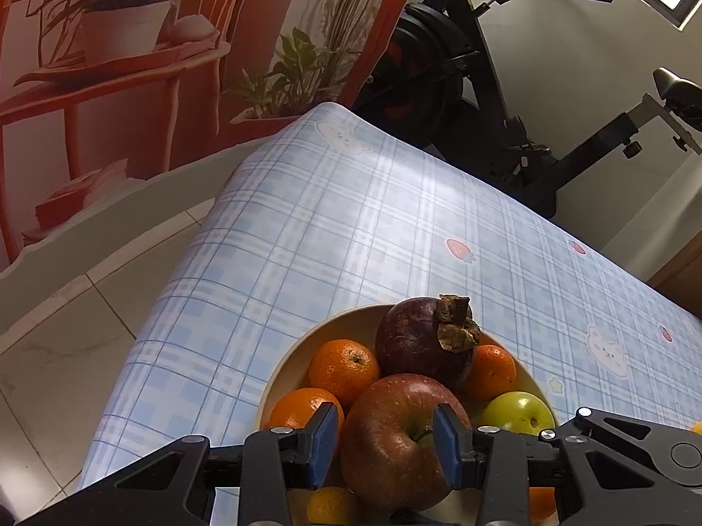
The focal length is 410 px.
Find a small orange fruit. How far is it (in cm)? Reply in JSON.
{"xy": [492, 376], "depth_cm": 23.2}
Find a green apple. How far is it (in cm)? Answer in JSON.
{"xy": [519, 412], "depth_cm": 21.0}
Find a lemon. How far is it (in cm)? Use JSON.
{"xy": [330, 505], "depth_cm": 14.5}
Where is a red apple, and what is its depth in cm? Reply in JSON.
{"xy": [390, 464], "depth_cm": 13.4}
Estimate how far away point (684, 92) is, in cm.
58.0
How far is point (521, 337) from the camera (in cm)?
31.5
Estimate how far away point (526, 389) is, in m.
0.246
